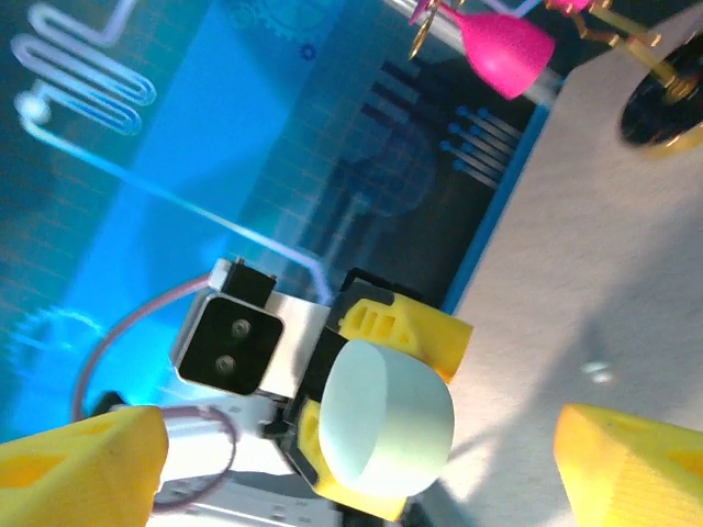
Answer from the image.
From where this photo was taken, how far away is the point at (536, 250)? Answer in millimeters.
Approx. 622 mm.
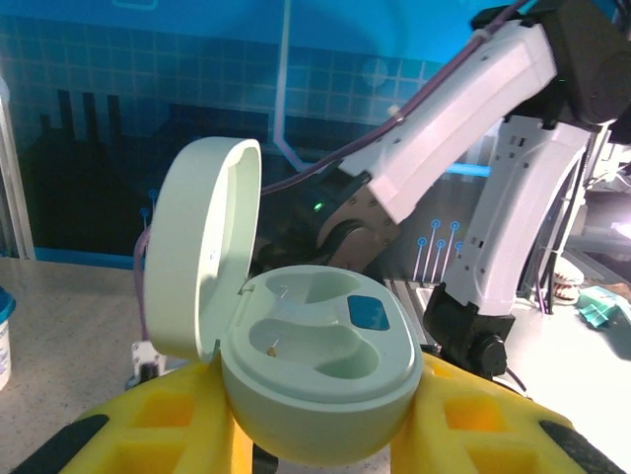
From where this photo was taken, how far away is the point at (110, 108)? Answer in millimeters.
Approx. 663 mm.
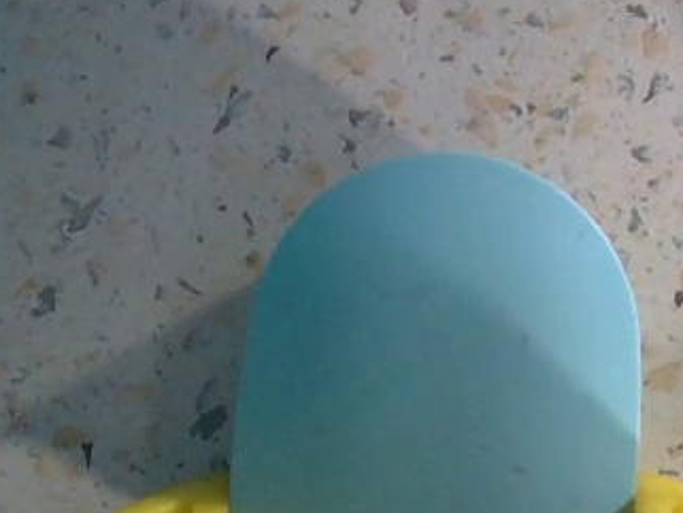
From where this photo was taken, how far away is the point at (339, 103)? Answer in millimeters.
Approx. 109 mm.
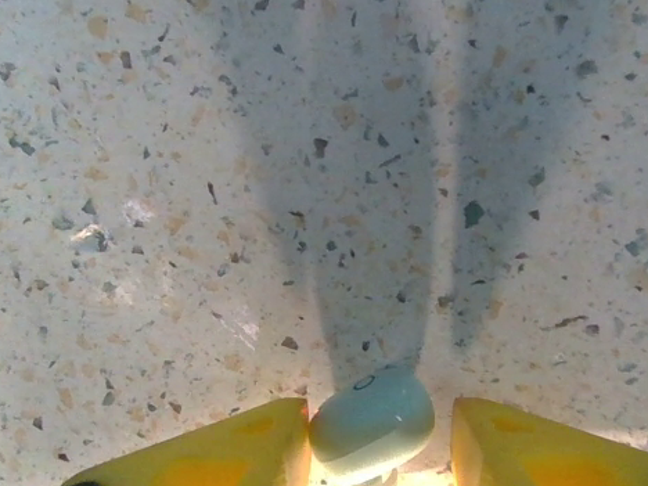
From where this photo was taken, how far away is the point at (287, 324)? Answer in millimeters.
Approx. 100 mm.
